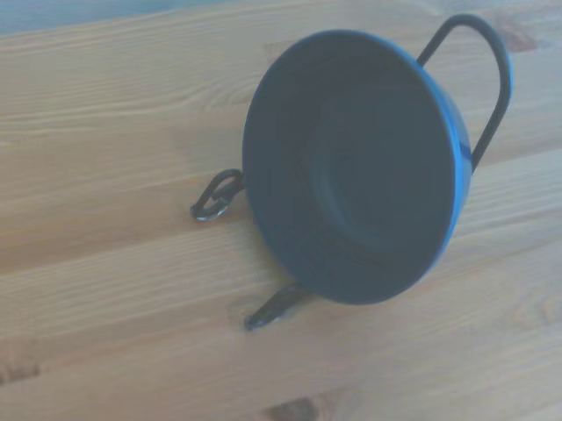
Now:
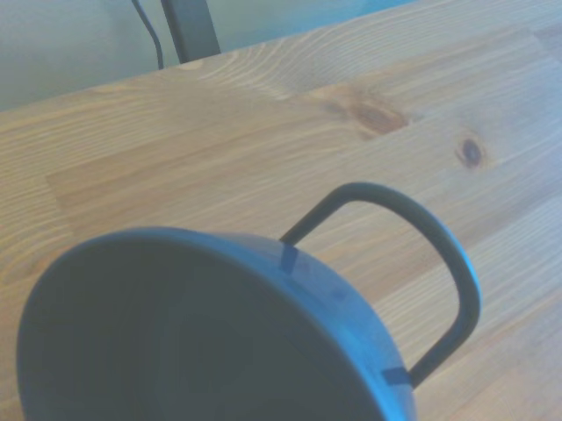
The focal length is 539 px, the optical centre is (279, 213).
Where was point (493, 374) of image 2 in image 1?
[559, 232]
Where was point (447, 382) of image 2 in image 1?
[520, 228]
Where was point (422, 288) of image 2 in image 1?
[517, 165]
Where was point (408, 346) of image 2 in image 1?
[495, 199]
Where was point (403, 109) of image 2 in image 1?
[536, 36]
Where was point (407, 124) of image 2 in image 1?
[536, 48]
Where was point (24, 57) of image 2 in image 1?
out of view
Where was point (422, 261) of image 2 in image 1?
[523, 147]
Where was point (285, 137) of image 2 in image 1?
hidden
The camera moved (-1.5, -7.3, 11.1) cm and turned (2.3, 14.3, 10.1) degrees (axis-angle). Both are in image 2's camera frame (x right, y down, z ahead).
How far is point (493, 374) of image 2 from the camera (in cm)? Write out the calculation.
In image 1: (559, 232)
Lens distortion: small
Corrected for the turn = (559, 232) rotated by (-2.3, -14.3, -10.1) degrees = (407, 217)
Disparity in y = 217 - 374 = -157 px
Pixels from centre = 217 - 213 = 4 px
Depth = (focal length · move down - pixels from centre · move ahead) / disparity = (539 · (-7.3) - 4 · 11.1) / (-157) = (-3934.7 - 44.4) / (-157) = -3979.1 / (-157) = 25.3 cm
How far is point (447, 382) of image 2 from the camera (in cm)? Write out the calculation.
In image 1: (520, 228)
Lens distortion: small
Corrected for the turn = (520, 228) rotated by (-2.3, -14.3, -10.1) degrees = (374, 220)
Disparity in y = 220 - 382 = -162 px
Pixels from centre = 220 - 213 = 7 px
Depth = (focal length · move down - pixels from centre · move ahead) / disparity = (539 · (-7.3) - 7 · 11.1) / (-162) = (-3934.7 - 77.7) / (-162) = -4012.4 / (-162) = 24.8 cm
